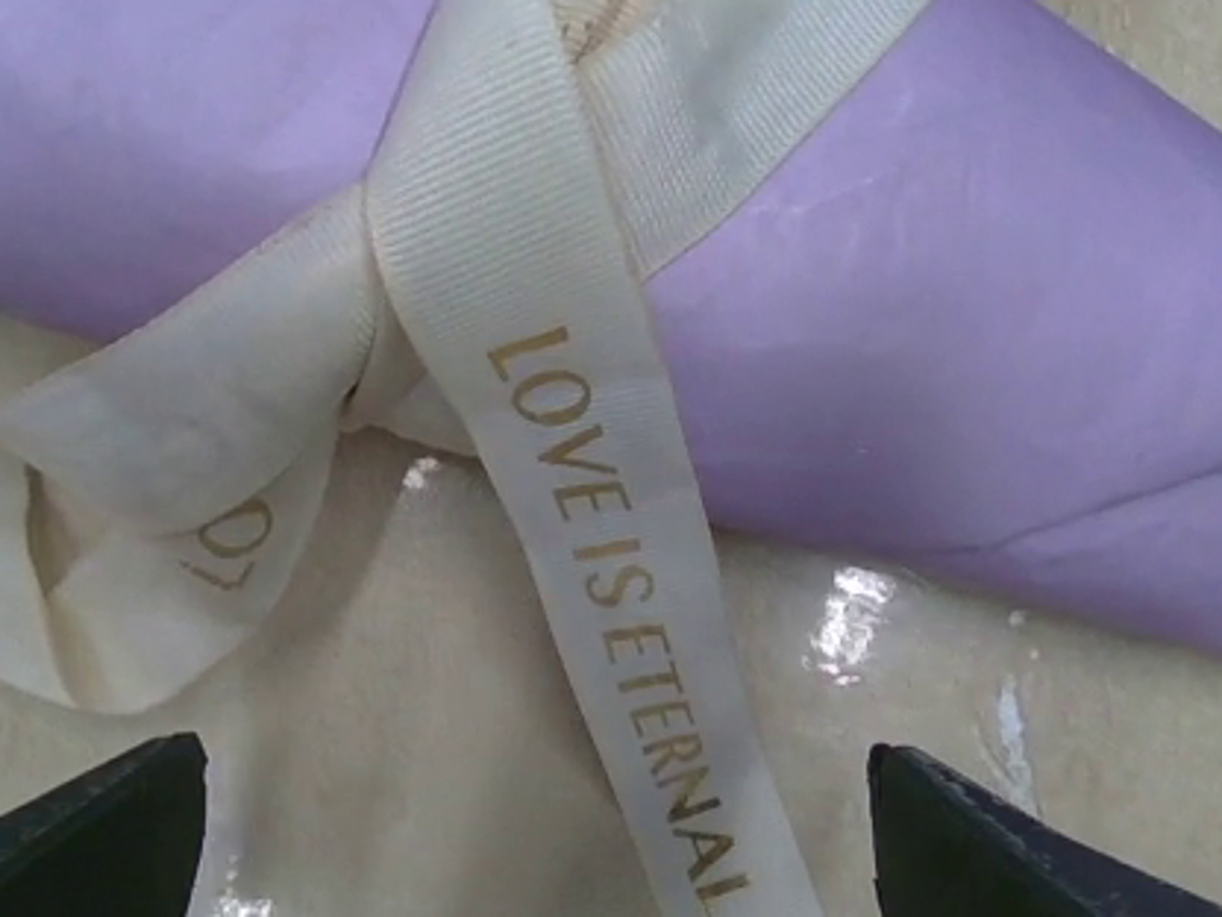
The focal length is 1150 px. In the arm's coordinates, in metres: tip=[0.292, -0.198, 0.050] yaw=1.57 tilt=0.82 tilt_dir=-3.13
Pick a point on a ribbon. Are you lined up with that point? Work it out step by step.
Ribbon: pixel (647, 27)
Going straight down, the gripper lands at: (545, 722)
Error right in the picture: about 0.012 m
Error up in the picture: about 0.081 m
Picture right, in the arm's axes = (cos(yaw), sin(yaw)) = (cos(1.57), sin(1.57)) = (0.001, 1.000)
Picture up, in the arm's axes = (-sin(yaw), cos(yaw)) = (-1.000, 0.001)
Move = error right * picture right + error up * picture up = 0.012 * (0.001, 1.000) + 0.081 * (-1.000, 0.001) = (-0.081, 0.012) m
Goal = tip + move = (0.292, -0.198) + (-0.081, 0.012) = (0.211, -0.186) m
Length of the move = sqrt((-0.081)^2 + 0.012^2) = 0.082 m
Lined up (within 0.02 m)? 0.082 >= 0.02, so no
